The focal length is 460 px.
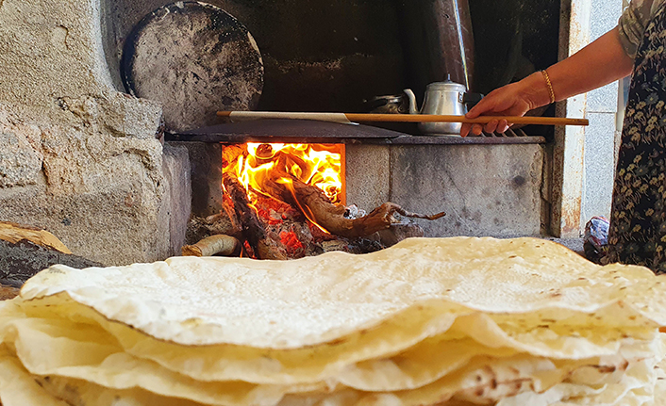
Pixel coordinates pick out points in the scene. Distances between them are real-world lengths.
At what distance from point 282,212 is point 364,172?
569 millimetres

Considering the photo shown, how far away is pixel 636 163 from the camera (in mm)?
1275

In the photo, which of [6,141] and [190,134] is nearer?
[6,141]

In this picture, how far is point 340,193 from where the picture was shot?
2.90 metres

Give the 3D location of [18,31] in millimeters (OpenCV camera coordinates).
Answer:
(-1012, -552, 1474)

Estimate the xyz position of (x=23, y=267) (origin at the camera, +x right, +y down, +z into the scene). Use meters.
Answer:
(-0.67, 0.14, 1.00)

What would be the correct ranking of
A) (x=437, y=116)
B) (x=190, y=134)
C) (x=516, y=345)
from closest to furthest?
(x=516, y=345)
(x=437, y=116)
(x=190, y=134)

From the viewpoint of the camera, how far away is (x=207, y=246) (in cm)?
213

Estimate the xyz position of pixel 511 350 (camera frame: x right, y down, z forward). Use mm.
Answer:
(138, 114, 353)

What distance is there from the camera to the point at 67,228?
162cm

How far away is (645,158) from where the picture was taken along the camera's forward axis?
4.10 feet

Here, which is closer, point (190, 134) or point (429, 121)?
point (429, 121)

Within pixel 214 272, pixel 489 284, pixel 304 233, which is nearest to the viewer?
pixel 489 284

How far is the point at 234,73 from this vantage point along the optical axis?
2.65 metres

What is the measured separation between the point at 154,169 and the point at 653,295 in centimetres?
171

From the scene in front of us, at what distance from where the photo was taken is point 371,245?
2611 millimetres

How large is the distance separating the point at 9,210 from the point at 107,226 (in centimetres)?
30

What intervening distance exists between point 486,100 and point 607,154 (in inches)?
74.4

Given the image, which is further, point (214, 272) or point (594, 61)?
point (594, 61)

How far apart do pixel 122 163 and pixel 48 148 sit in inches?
9.3

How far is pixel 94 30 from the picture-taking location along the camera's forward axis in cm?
159

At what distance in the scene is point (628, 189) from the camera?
1291 millimetres

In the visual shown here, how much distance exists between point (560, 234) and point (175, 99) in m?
2.49
